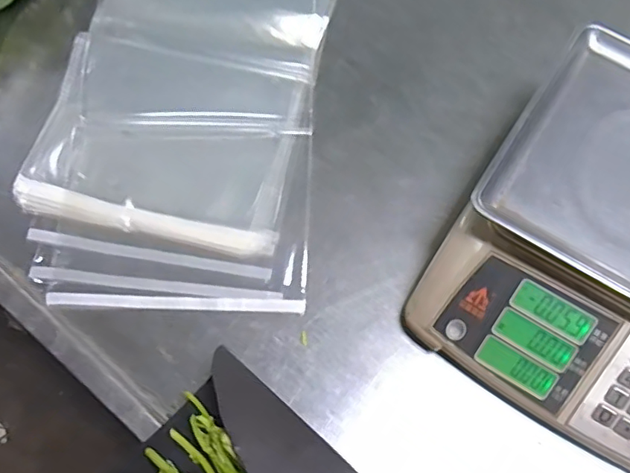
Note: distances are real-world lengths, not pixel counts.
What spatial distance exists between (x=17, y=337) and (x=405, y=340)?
3.740 ft

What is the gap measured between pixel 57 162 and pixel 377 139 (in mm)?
342

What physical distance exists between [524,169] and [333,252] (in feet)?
0.66

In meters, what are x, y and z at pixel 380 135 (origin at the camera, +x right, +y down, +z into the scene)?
(0.076, -0.109, 0.628)

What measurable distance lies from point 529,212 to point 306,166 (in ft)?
0.80

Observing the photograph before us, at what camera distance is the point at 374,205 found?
59.2cm

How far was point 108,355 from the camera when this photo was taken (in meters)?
0.53

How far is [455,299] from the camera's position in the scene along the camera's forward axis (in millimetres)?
497

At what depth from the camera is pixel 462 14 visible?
0.70 metres

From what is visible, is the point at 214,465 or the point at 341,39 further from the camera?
the point at 341,39

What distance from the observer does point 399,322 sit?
21.22 inches

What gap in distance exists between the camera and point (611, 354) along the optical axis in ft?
1.50

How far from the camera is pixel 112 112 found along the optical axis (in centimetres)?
63.3

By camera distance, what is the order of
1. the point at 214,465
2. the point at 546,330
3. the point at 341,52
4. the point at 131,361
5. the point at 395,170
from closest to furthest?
the point at 214,465 → the point at 546,330 → the point at 131,361 → the point at 395,170 → the point at 341,52

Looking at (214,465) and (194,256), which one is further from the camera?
(194,256)

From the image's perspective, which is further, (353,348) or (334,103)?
(334,103)

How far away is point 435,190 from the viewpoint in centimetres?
59.8

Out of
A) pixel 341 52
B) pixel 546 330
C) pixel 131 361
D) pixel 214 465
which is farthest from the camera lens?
pixel 341 52

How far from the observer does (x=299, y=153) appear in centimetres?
61.6

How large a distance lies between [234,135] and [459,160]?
0.812ft

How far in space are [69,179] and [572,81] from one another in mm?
512

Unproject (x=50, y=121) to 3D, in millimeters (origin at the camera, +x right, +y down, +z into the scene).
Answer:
(-283, -120, 637)

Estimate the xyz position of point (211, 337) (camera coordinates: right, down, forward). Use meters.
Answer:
(-0.099, 0.099, 0.535)
